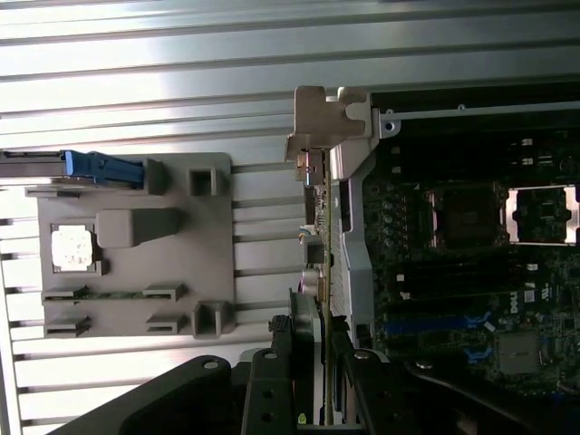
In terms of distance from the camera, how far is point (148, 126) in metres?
0.40

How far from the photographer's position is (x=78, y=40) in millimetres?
397

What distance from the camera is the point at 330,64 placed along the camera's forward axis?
402 mm

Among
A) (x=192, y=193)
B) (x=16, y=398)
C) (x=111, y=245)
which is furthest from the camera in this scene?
(x=16, y=398)

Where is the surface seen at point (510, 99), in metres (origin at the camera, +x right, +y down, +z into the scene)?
(0.152, -0.084, 0.242)

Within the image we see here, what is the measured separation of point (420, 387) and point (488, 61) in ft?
1.41

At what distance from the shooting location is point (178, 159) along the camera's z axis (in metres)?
0.40

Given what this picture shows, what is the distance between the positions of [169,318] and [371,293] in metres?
0.25

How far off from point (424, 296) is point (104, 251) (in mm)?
360

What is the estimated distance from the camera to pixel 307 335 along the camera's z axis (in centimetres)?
13.5

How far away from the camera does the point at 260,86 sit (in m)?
0.40

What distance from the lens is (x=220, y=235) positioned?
0.41 m

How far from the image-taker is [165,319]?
39.4cm

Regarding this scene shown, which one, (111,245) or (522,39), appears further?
(522,39)

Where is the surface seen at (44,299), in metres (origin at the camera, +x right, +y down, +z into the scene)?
(-0.262, 0.083, 0.379)

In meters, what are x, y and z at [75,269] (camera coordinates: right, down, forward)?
(-0.234, 0.052, 0.388)

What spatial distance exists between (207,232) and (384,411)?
34.8 cm

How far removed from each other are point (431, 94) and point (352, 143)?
0.06m

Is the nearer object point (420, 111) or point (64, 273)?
point (420, 111)

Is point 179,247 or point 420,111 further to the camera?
point 179,247

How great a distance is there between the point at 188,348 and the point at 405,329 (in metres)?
0.25

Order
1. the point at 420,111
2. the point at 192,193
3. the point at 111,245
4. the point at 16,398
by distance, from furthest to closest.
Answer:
1. the point at 16,398
2. the point at 192,193
3. the point at 111,245
4. the point at 420,111

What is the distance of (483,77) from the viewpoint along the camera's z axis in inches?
15.91
